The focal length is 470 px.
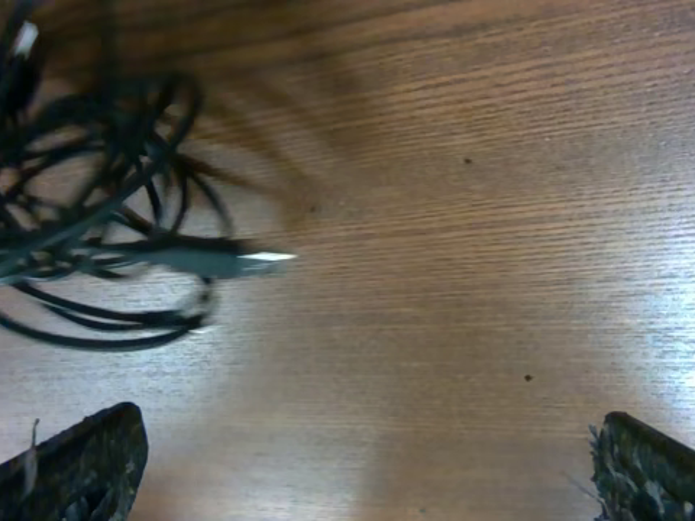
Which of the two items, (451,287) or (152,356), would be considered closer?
(451,287)

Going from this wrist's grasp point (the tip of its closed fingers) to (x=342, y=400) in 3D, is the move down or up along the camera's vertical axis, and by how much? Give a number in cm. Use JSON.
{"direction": "down", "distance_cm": 3.5}

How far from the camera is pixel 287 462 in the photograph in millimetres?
266

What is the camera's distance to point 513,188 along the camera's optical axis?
0.165m

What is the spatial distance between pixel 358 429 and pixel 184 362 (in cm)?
9.7

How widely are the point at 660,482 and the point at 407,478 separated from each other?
0.193 meters

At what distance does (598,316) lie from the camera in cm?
17.8

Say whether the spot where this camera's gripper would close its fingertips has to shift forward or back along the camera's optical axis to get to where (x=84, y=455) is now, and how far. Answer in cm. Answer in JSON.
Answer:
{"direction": "back", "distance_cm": 1.7}

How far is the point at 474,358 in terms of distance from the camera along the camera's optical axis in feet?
0.663

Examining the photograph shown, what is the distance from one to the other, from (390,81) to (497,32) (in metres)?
0.038

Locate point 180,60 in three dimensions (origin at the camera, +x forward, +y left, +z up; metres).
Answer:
(0.177, 0.062, 0.074)

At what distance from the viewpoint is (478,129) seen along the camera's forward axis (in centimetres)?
16.0

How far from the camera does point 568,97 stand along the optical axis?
14.8 centimetres

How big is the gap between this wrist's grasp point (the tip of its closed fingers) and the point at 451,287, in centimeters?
10.5

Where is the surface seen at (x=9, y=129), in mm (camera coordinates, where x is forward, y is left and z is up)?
(212, 147, 57)

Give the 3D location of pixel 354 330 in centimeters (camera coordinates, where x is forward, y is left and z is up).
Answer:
(21.2, -0.3, -3.2)

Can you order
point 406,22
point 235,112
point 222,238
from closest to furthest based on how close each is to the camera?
point 406,22 → point 235,112 → point 222,238

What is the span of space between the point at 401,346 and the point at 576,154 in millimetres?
107

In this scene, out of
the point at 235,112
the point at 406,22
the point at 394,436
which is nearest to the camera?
the point at 406,22

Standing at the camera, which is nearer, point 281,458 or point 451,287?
point 451,287

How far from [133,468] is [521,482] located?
0.650 ft

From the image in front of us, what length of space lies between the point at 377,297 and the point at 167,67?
121mm

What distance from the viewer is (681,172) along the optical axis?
0.487ft

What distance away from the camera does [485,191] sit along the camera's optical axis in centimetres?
16.9

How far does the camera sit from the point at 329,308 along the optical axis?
0.211 m

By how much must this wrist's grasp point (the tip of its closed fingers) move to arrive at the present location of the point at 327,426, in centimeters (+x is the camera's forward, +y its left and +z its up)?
(15.0, 1.5, -5.1)
